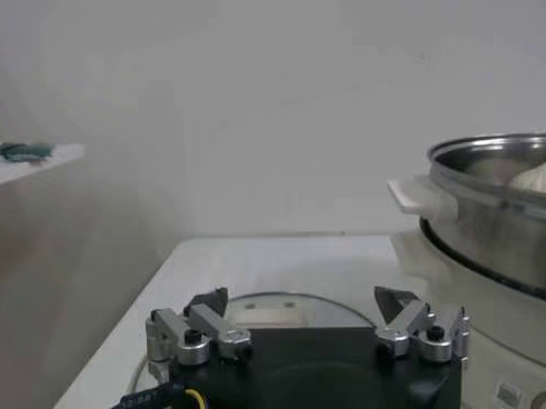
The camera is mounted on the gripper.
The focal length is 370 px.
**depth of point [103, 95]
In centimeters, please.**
66.8

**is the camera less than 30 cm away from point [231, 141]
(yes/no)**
No.

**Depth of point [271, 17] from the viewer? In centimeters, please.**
60.3

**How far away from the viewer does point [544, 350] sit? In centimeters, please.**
25.1

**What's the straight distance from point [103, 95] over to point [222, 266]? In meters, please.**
0.377

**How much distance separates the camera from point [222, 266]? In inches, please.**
24.7

